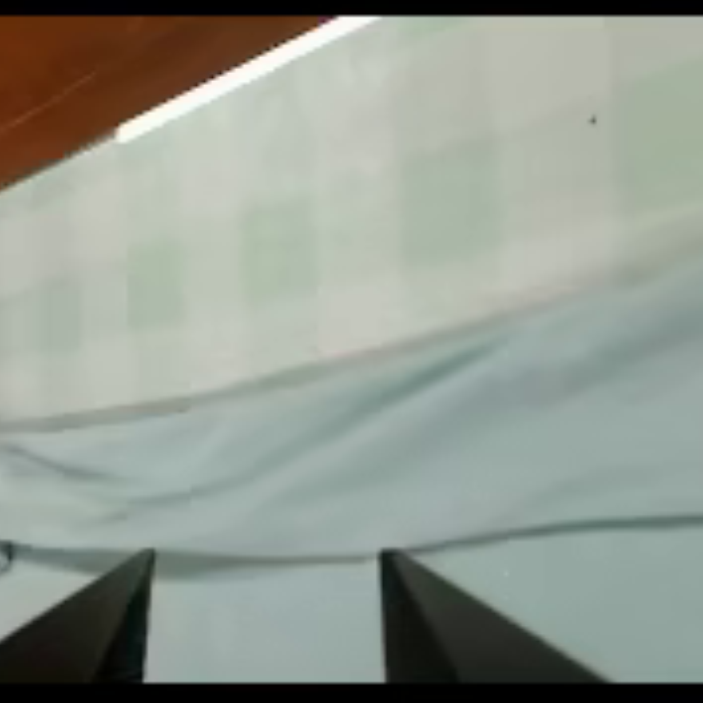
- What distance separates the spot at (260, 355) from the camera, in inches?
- About 14.4 in.
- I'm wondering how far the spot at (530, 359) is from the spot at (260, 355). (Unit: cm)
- Around 11.8 cm.
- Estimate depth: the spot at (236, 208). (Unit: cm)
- Close to 37.9 cm.
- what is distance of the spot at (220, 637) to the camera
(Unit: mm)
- That's 374 mm.
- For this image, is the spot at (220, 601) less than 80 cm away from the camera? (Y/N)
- Y
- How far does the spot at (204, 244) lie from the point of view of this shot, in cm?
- Maybe 39.0 cm.
